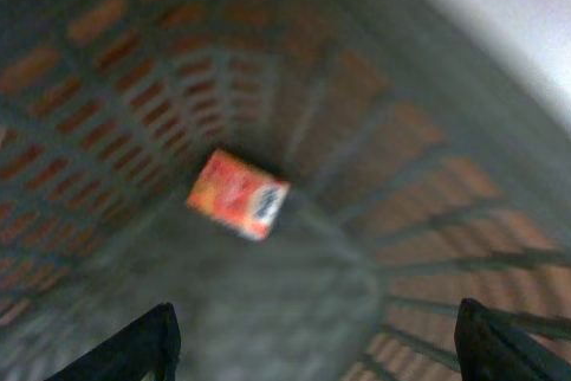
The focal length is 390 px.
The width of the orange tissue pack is 75 mm.
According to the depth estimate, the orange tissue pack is 334 mm from the camera.
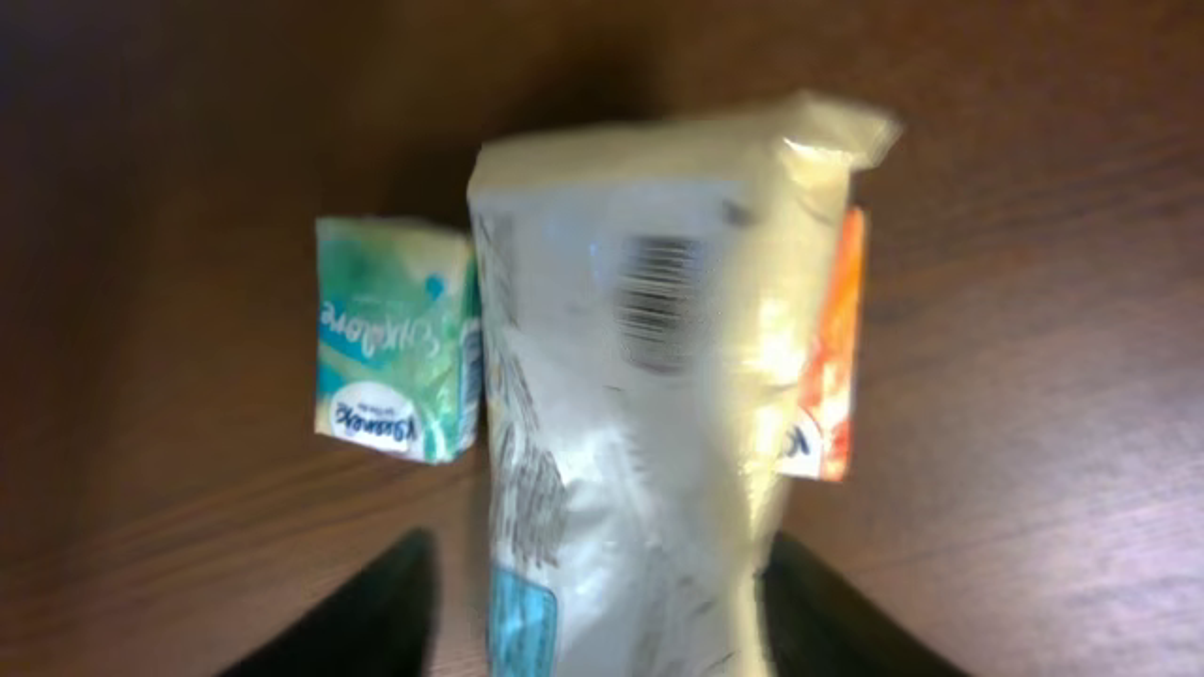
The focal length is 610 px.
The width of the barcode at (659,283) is 17 mm.
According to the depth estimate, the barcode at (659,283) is 134 mm from the camera.
